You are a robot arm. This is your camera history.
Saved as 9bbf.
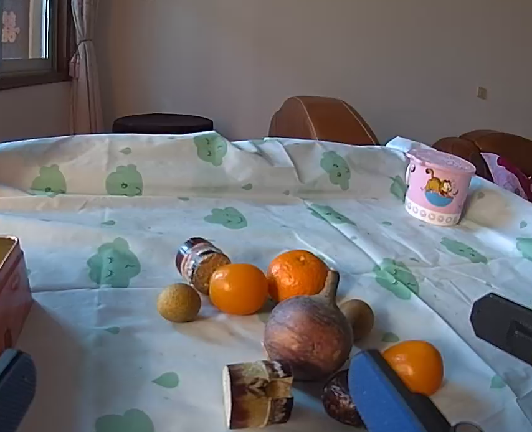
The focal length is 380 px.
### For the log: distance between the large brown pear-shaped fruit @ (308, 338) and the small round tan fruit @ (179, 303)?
8.8 cm or so.

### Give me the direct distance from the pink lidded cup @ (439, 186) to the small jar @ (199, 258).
My estimate is 35.4 cm.

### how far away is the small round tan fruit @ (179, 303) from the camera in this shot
The depth is 22.7 cm.

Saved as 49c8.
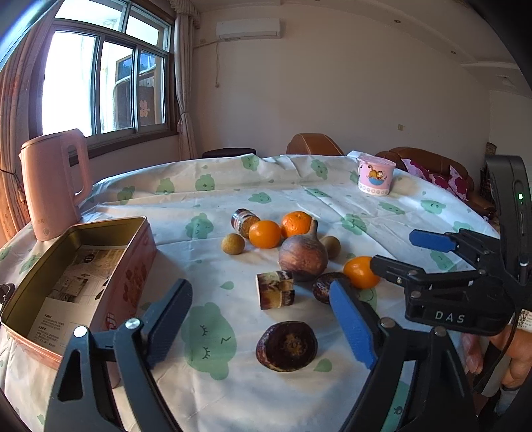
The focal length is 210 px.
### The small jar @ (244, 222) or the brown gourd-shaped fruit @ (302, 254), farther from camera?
The small jar.

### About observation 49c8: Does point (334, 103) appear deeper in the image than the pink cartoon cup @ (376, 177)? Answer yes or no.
yes

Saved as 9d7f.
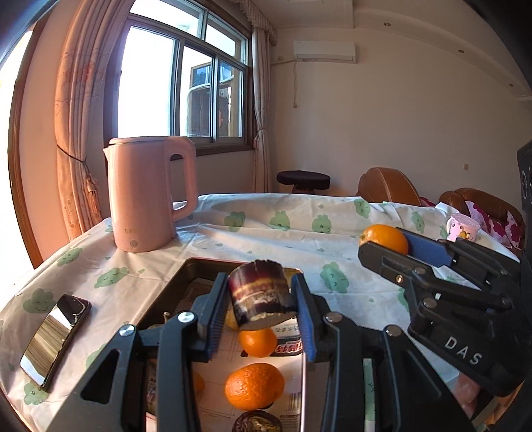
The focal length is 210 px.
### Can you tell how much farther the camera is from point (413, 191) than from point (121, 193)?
Approximately 83.5 cm.

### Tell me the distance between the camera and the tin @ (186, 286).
I'd say 25.1 cm.

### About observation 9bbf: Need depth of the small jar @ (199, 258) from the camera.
25.6 cm or so.

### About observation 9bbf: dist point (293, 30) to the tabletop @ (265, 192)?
Just about 225.2 cm.

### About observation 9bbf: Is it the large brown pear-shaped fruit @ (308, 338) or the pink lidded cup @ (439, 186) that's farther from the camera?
That's the pink lidded cup.

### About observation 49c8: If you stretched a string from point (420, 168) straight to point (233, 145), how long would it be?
Estimated: 233.5 cm.

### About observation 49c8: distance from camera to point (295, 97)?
Close to 210.8 cm.

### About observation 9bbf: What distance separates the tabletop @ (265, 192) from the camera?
The camera is 47.9 cm from the tabletop @ (265, 192).

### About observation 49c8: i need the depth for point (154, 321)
7.0 cm or so.

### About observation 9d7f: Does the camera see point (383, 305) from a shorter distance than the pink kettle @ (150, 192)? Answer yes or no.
yes

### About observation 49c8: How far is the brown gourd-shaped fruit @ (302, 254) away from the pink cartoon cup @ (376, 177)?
approx 36.4 cm

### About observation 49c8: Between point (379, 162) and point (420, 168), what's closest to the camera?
Looks like point (379, 162).

